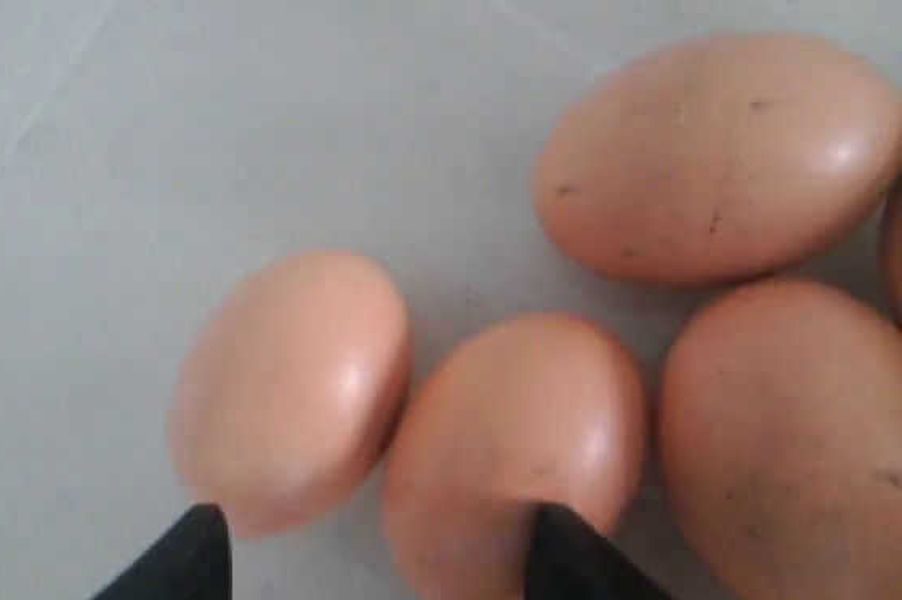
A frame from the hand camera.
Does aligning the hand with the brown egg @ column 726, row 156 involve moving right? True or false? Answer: True.
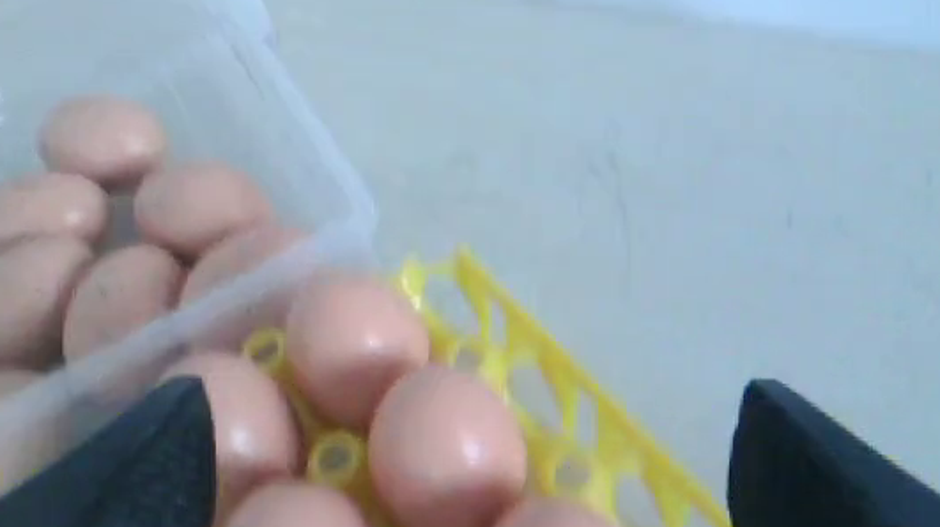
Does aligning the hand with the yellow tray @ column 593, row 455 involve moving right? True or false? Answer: True.
